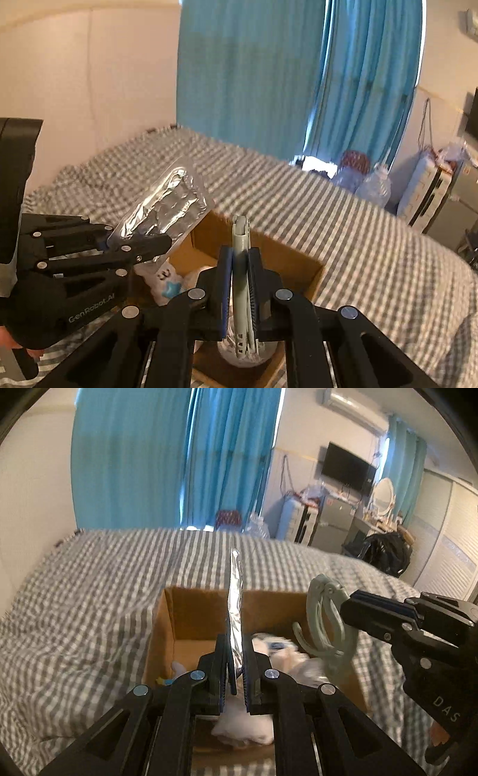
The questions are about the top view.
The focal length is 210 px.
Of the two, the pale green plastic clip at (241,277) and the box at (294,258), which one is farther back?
the box
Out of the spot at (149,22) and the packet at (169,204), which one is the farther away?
the spot at (149,22)
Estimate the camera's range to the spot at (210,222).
30.0 cm
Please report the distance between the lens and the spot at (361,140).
180.7 cm
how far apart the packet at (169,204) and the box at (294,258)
16.5 cm
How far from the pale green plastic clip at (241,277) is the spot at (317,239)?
29.8 cm
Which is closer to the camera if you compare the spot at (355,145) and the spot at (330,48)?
the spot at (330,48)
